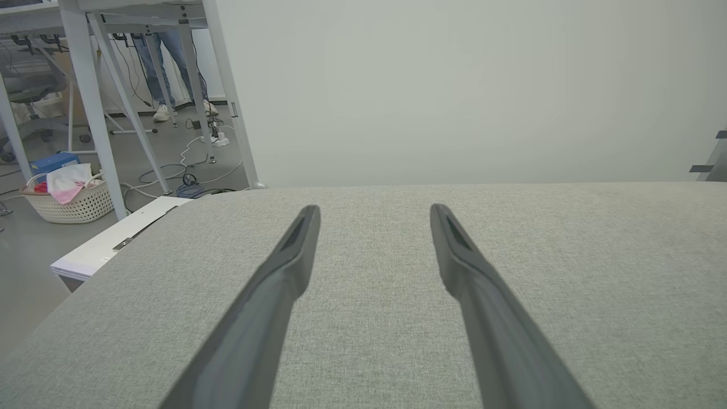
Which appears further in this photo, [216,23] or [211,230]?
[216,23]

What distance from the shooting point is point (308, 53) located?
0.579 meters

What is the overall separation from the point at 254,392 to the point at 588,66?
2.532 ft

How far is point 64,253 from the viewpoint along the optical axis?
0.890 m

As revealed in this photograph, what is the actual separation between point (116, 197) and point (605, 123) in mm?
1488

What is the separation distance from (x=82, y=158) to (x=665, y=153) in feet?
9.548

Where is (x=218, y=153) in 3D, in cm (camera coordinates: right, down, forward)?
(-89.2, -25.4, 168.2)

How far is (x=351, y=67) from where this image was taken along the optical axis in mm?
588

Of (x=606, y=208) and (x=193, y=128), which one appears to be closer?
(x=606, y=208)

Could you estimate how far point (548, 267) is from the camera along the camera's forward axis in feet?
0.903

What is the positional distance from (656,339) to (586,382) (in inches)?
3.16

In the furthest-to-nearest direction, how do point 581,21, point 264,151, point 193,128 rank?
point 193,128 > point 264,151 > point 581,21

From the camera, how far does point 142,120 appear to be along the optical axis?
2.315 meters

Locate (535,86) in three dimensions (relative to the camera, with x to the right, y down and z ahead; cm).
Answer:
(37.1, -23.6, 58.8)

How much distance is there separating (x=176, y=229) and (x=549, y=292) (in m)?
0.463

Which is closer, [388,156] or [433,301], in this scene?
[433,301]

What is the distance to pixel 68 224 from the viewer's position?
1058 millimetres

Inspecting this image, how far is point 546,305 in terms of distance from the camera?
0.784 ft

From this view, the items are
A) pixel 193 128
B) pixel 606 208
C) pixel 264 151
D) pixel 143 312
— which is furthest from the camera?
pixel 193 128

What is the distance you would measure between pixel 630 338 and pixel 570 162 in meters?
0.591

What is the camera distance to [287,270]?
74 mm

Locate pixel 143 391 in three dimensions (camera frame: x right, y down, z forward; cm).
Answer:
(-16.5, 14.7, 19.5)

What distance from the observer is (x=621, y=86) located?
1.893 ft
